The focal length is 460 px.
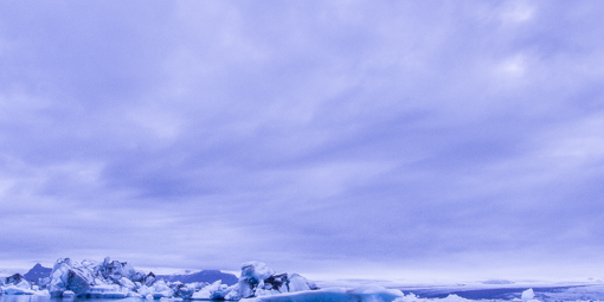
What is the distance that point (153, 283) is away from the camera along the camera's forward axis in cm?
4047

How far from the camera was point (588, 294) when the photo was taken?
40.7 m

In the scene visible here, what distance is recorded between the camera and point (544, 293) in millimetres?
45195

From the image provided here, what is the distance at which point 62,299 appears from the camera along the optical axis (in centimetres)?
3073

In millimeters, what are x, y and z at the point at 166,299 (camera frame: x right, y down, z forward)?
(-11762, 12989, 38476)

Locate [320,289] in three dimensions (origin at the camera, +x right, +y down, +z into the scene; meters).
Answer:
(0.98, 7.63, 24.52)

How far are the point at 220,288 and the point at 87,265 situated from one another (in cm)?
1103

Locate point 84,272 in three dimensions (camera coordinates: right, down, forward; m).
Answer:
(-16.30, 9.28, 33.16)

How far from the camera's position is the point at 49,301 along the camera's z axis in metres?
26.7

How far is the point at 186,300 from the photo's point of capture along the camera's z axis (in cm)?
3639

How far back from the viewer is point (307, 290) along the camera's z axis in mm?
24874

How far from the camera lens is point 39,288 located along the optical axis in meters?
41.6

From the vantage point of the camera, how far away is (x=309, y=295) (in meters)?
23.1
